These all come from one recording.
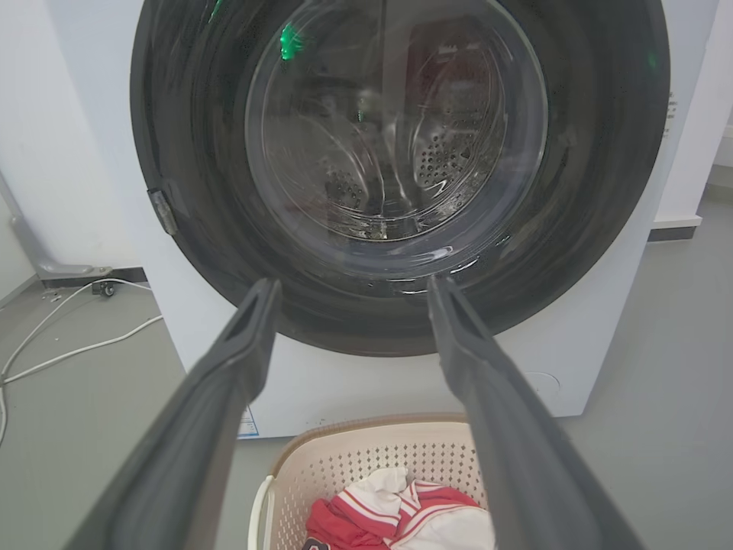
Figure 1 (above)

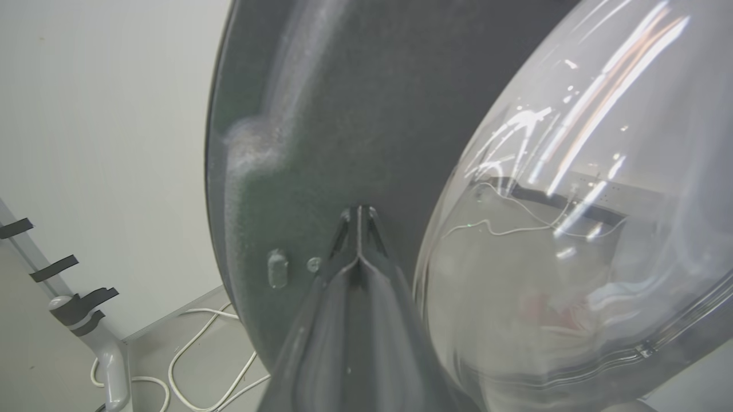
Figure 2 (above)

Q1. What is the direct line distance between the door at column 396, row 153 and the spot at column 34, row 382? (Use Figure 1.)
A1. Between the door at column 396, row 153 and the spot at column 34, row 382, the distance is 0.964 meters.

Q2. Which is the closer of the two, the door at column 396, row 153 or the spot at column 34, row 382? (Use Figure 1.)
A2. The door at column 396, row 153 and the spot at column 34, row 382 differ in depth, and the closer of them is the door at column 396, row 153.

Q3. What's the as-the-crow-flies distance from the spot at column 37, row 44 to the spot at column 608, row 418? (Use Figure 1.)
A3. In the real scene, the spot at column 37, row 44 and the spot at column 608, row 418 are separated by 1.429 meters, point to point.

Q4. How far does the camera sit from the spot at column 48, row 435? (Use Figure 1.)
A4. The range from the camera to the spot at column 48, row 435 is 0.703 meters.

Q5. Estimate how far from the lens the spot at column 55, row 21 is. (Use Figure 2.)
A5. The range from the camera to the spot at column 55, row 21 is 0.421 meters.

